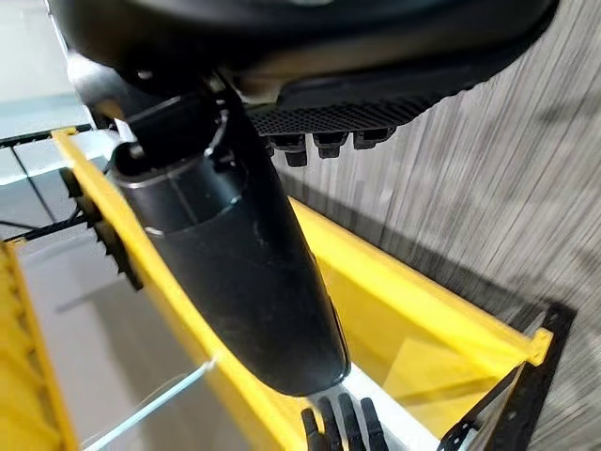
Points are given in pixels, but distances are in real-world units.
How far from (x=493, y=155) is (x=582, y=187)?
0.520 feet

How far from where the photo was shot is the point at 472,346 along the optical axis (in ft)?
1.870

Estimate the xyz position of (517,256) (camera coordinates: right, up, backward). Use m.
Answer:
(0.484, -0.050, -0.633)

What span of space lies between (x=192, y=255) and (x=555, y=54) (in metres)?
0.678

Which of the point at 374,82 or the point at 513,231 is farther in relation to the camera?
the point at 513,231

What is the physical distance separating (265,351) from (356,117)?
2.71 inches

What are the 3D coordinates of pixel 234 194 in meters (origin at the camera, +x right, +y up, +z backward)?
(-0.014, 0.008, -0.061)

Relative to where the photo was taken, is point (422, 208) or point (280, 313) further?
point (422, 208)

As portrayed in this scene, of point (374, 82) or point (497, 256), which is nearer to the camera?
point (374, 82)

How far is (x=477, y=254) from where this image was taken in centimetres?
70.3

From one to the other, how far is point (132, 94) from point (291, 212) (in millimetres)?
41

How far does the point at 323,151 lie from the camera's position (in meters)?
0.125

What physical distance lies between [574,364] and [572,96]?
0.556 metres

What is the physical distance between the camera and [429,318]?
2.061 ft

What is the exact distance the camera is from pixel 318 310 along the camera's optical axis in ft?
0.273

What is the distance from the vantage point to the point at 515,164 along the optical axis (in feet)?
1.887

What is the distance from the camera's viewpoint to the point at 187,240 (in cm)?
6.2

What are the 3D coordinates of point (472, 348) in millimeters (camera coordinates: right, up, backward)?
(346, -230, -570)

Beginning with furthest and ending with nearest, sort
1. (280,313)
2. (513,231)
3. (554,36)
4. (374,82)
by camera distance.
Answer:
(513,231), (554,36), (280,313), (374,82)

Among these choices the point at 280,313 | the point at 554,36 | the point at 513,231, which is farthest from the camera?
the point at 513,231

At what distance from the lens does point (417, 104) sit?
65mm

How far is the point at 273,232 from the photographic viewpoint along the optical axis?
0.068 meters

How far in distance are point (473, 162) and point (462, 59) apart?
2.290 ft
